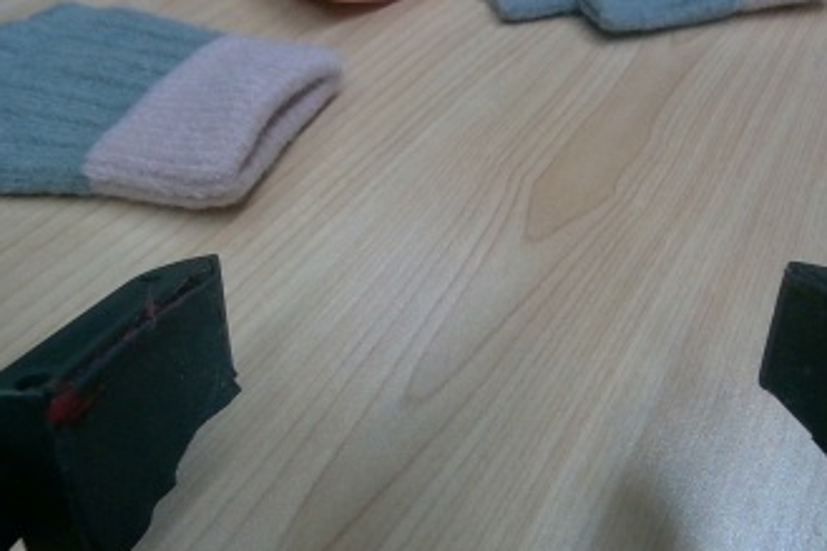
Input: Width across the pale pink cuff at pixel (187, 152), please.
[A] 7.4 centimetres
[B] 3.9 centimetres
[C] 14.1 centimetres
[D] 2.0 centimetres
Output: A
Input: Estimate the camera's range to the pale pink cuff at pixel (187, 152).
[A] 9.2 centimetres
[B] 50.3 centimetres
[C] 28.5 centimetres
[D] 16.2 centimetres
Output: D
